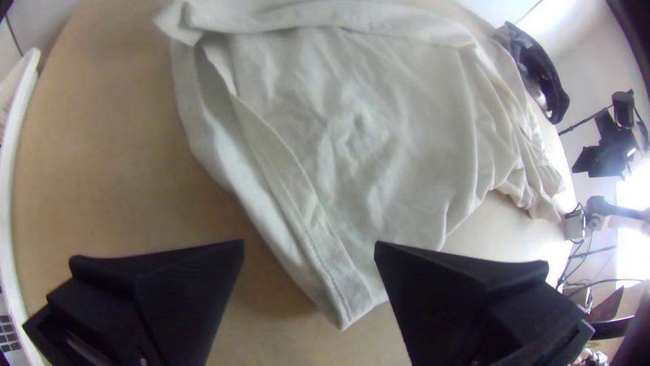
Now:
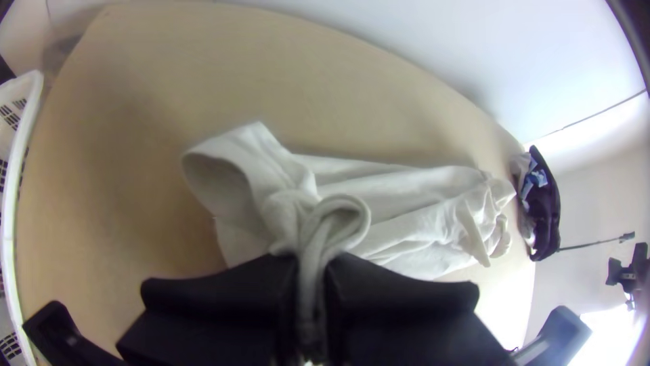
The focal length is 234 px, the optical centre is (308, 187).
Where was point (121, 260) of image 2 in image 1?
[143, 127]
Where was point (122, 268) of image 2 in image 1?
[145, 135]
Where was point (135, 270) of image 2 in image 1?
[162, 130]
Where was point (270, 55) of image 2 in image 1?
out of view
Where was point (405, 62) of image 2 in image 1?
out of view
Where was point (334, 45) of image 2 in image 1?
out of view
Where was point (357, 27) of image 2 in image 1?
out of view
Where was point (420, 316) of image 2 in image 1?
on the gripper
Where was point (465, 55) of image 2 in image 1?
out of view
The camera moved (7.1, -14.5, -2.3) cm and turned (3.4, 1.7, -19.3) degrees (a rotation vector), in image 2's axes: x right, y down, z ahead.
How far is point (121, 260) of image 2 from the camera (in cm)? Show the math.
In image 1: (143, 127)
Lens distortion: too large to triangulate
Depth by eye ≈ 16.2 cm
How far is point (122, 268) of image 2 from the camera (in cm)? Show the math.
In image 1: (145, 135)
Lens distortion: too large to triangulate
Depth by eye ≈ 16.0 cm
